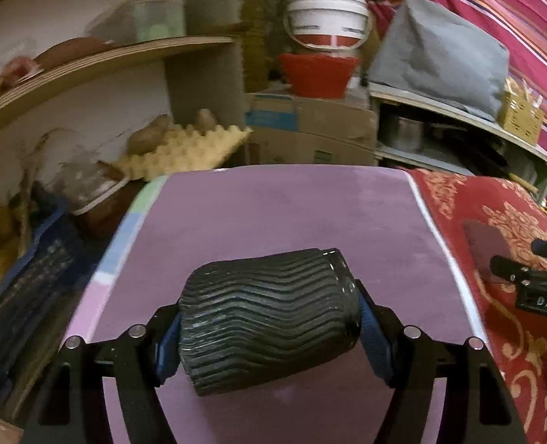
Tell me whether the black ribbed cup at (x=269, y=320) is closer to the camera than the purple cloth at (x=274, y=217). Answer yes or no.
yes

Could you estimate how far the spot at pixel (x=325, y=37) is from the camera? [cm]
62.1 cm

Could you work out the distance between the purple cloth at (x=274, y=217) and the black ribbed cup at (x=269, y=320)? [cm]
17.5 cm

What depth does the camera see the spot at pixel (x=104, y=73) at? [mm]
370 mm

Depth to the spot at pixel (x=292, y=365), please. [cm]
8.3 cm

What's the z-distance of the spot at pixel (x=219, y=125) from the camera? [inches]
25.4 in

